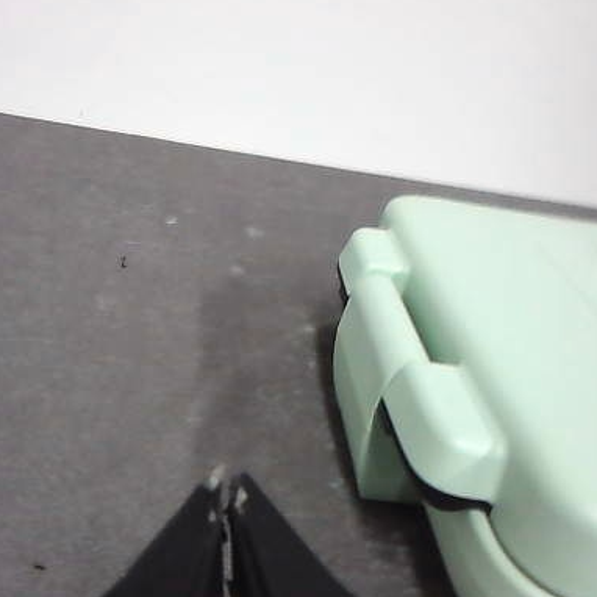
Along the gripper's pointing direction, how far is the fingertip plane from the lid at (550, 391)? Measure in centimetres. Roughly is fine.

12 cm.

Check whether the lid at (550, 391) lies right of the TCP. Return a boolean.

True

